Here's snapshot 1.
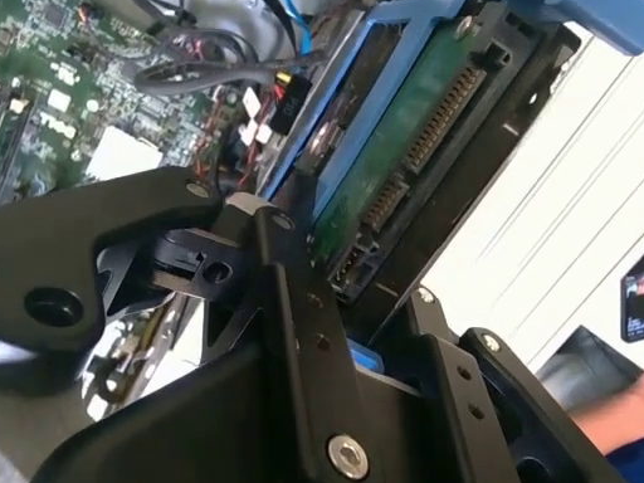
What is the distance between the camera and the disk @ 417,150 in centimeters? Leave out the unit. 10.8
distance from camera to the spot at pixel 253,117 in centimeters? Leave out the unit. 32.8
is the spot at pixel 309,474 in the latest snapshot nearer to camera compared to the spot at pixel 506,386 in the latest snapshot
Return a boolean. True
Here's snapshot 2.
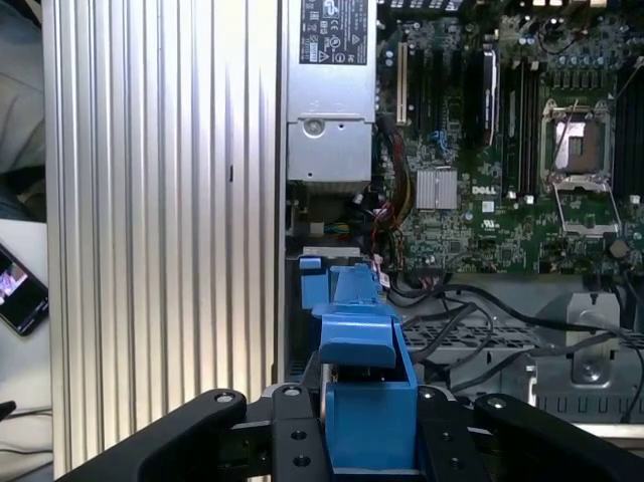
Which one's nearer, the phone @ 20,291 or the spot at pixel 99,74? spot at pixel 99,74
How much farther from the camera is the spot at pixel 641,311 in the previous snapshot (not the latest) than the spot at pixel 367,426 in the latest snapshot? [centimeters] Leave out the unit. 51.1
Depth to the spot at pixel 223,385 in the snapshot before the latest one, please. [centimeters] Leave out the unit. 7.5
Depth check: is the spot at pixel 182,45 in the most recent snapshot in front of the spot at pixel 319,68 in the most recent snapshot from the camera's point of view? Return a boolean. False
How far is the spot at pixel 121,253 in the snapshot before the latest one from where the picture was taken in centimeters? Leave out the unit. 9.7
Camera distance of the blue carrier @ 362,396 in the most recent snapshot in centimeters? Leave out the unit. 10.1
